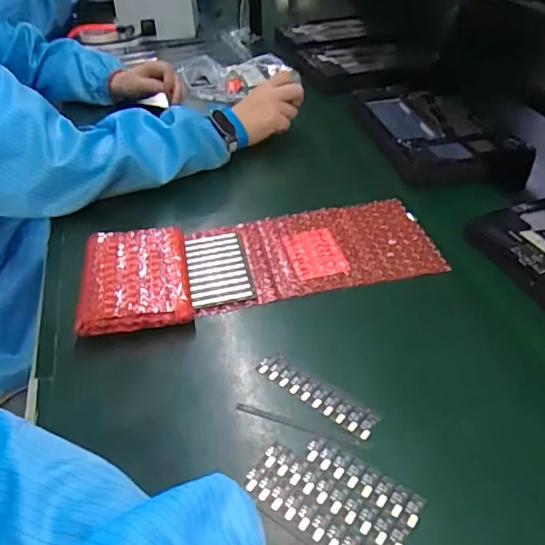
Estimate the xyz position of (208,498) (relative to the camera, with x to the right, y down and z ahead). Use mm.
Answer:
(-33, 114, 260)

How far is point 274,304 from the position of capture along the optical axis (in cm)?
46.0

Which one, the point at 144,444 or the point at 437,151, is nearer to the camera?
the point at 144,444

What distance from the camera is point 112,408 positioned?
386mm

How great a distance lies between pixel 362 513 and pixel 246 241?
0.933 feet

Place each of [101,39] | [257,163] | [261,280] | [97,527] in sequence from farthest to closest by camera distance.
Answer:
[101,39], [257,163], [261,280], [97,527]

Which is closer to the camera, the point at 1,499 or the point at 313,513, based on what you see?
the point at 1,499

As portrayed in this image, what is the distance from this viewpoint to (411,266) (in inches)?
19.16

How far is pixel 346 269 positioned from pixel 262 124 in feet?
0.974

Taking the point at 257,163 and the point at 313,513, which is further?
the point at 257,163

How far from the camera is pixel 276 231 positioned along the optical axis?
536 mm

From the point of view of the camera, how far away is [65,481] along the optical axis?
0.871 feet

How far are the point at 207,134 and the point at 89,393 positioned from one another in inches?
13.67

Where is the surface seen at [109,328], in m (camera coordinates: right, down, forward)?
(-0.137, 0.047, 0.427)

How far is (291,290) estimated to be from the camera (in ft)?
1.546

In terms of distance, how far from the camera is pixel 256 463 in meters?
0.346

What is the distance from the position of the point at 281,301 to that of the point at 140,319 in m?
0.124

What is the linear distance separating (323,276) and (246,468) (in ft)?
0.652

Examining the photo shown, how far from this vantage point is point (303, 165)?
68.4cm

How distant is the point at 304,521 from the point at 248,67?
82.5 cm

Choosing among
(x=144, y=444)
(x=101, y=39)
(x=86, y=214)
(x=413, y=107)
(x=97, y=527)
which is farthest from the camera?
(x=101, y=39)

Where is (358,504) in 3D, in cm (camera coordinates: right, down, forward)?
(5.3, 14.4, 32.2)

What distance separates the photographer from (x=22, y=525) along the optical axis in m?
0.248
